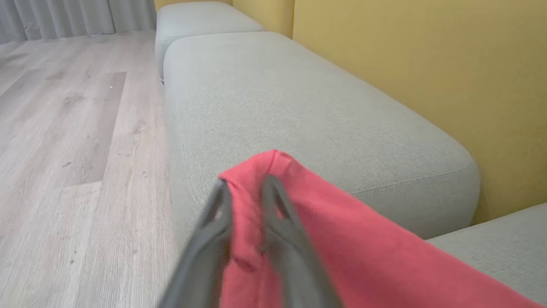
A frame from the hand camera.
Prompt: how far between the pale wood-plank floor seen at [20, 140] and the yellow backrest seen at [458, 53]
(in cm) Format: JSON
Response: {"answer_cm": 160.6}

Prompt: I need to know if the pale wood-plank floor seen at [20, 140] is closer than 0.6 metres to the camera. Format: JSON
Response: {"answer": false}

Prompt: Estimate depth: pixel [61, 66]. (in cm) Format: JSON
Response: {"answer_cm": 200.2}

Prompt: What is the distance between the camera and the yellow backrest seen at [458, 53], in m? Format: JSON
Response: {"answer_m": 0.615}

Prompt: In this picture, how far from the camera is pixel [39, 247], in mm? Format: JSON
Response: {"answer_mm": 713}

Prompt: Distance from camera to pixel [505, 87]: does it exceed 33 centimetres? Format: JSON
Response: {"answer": true}

